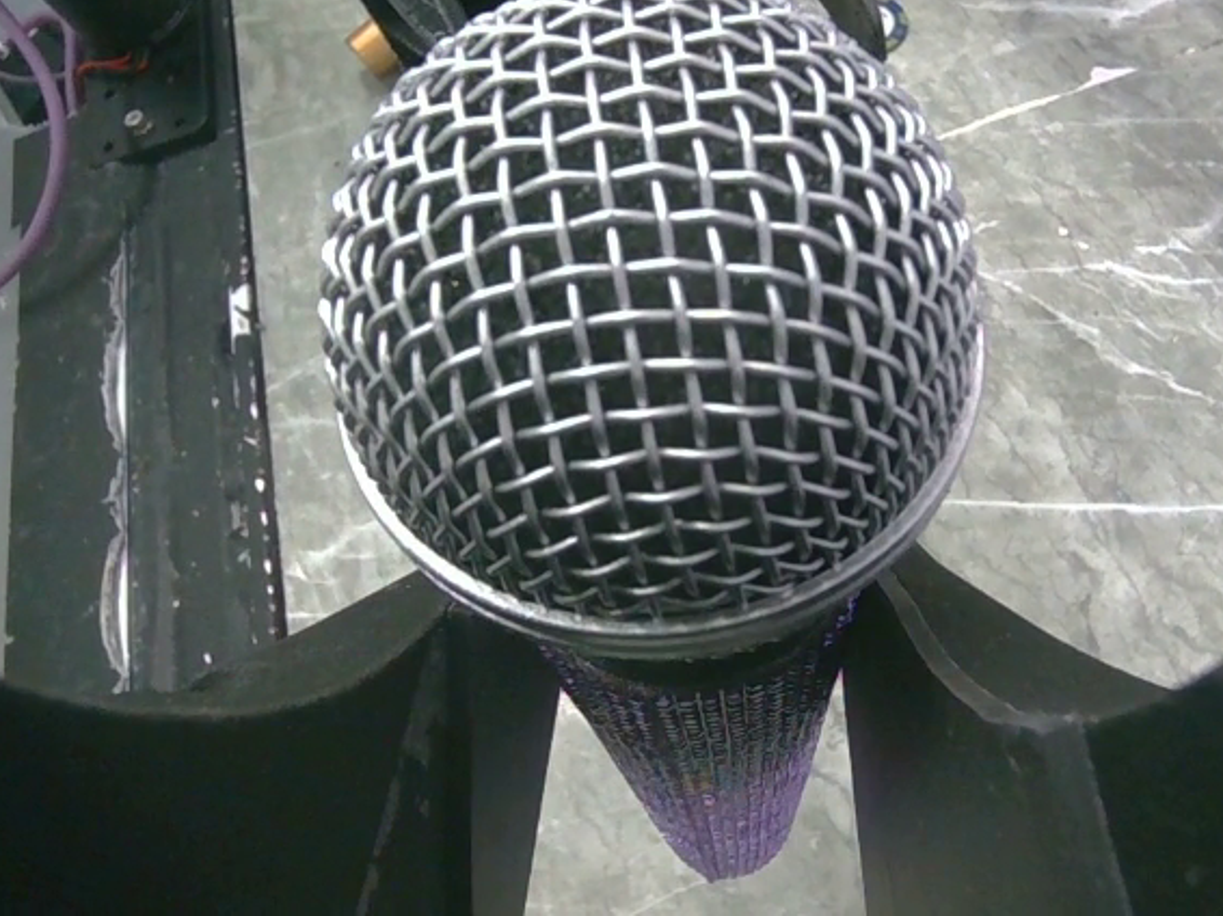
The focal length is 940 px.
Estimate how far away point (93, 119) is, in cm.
50.9
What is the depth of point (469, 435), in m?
0.067
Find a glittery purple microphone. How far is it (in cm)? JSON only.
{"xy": [653, 310], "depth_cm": 6.4}
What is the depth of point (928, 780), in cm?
7.3
